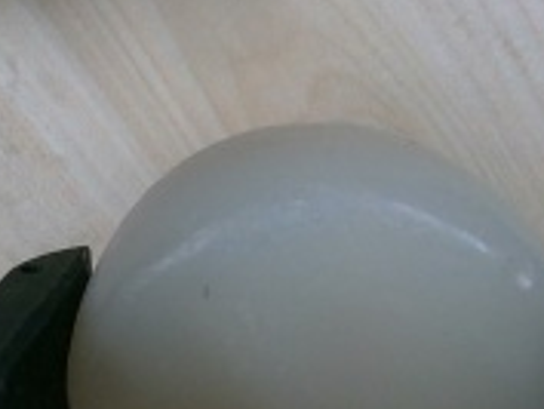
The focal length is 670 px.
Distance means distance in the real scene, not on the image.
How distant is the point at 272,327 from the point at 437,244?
2.0 centimetres

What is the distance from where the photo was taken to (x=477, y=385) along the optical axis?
3.00 inches

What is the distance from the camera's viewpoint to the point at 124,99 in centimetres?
17.1

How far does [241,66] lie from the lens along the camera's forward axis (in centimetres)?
17.1

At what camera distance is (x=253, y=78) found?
17.2 centimetres

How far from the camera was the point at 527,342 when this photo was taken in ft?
0.250

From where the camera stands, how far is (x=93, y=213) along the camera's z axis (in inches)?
6.99

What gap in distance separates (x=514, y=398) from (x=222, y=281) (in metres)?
0.037

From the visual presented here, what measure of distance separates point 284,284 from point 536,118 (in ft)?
0.428

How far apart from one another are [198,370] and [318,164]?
2.7 cm

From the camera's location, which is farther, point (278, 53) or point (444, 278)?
point (278, 53)

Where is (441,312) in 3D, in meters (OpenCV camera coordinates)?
(0.019, 0.012, 0.074)

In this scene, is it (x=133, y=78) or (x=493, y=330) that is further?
(x=133, y=78)

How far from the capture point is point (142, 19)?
0.548ft

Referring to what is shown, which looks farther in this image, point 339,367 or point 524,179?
point 524,179

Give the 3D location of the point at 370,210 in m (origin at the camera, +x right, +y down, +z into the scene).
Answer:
(0.010, 0.001, 0.072)

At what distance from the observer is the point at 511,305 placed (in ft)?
0.246

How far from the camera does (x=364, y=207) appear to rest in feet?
0.236

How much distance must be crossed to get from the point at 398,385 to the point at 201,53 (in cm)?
11.5

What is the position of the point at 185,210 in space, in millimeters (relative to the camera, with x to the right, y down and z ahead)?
(-10, 1, 75)
